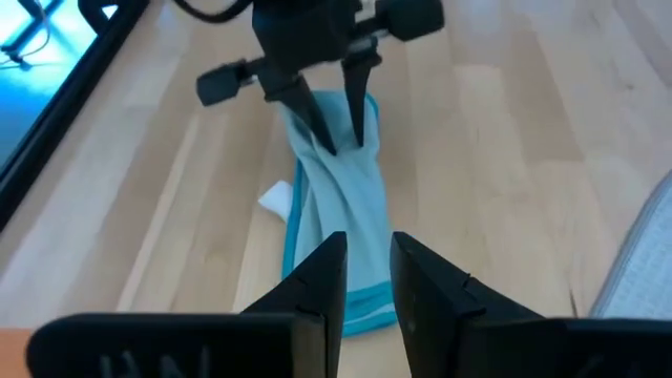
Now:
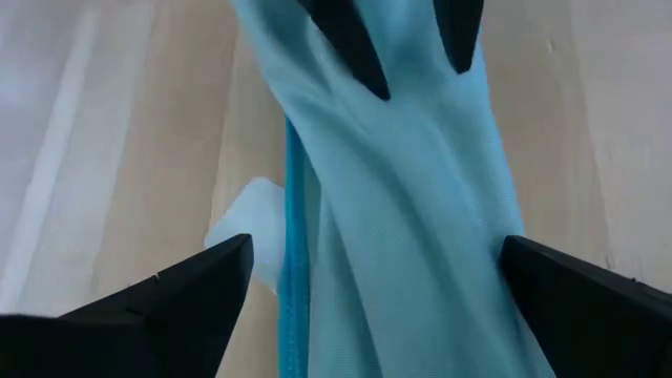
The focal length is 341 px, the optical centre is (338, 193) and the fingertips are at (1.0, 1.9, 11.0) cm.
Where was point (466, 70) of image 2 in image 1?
[363, 146]
